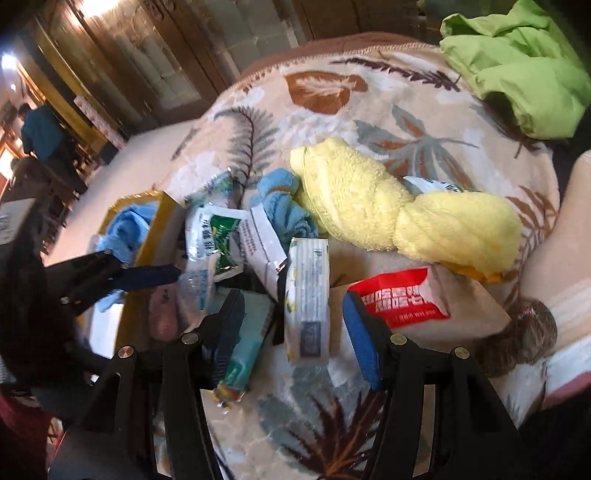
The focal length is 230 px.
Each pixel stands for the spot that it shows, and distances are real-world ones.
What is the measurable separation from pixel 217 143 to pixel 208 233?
16.3 cm

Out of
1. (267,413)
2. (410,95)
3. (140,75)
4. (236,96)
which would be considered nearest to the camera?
(267,413)

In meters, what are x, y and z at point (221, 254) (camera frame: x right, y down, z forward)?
(-0.061, 0.012, 0.189)

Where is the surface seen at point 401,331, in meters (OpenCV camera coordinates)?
(0.056, 0.047, 0.102)

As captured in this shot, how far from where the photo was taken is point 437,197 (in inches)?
4.57

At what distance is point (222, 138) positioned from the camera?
11.40 inches

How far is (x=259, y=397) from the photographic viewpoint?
0.144 m

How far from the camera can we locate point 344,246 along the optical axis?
17.6 cm

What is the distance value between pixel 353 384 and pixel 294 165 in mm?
179

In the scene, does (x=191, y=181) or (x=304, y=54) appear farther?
(x=304, y=54)

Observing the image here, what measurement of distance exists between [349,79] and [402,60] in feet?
0.457

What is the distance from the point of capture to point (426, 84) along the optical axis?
0.767ft

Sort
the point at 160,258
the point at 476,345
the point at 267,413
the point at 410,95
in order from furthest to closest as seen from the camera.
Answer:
the point at 410,95, the point at 160,258, the point at 267,413, the point at 476,345

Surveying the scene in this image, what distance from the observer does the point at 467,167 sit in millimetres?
169

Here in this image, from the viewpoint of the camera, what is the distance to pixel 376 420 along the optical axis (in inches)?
4.58

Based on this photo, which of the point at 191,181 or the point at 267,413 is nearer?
the point at 267,413

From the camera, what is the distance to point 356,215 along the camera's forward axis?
13.6 centimetres

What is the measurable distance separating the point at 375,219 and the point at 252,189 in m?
0.142

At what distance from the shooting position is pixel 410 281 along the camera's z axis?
0.124 meters

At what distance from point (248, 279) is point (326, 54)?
0.431 metres

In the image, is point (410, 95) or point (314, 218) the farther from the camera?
point (410, 95)

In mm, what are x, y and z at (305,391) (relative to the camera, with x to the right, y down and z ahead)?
(9, 109, 139)

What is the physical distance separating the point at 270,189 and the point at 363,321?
0.408 ft
